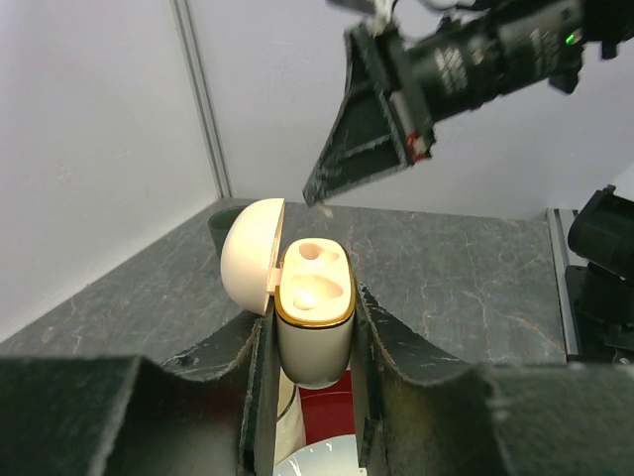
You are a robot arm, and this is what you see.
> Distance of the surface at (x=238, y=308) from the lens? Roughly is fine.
That's 22 in.
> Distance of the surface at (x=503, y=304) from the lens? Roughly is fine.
That's 20 in.
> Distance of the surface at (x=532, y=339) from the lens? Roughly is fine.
That's 17 in.
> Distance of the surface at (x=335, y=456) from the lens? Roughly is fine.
That's 12 in.
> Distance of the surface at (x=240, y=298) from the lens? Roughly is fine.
That's 4 in.
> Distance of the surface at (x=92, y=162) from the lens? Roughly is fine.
That's 26 in.
